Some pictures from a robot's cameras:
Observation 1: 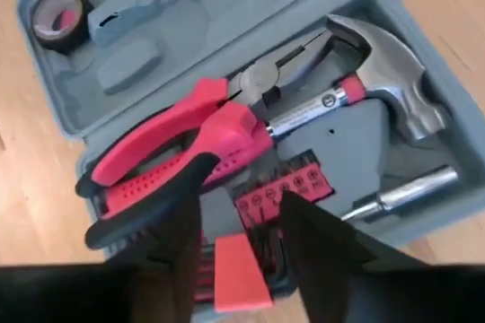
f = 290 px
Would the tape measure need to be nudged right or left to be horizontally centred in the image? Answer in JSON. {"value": "right"}
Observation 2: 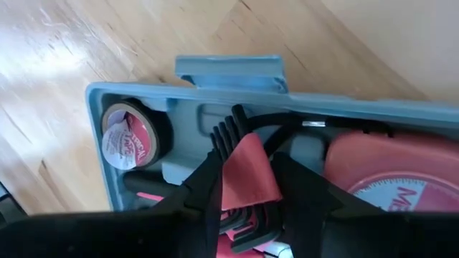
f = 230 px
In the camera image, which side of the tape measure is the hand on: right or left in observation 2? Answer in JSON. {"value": "left"}
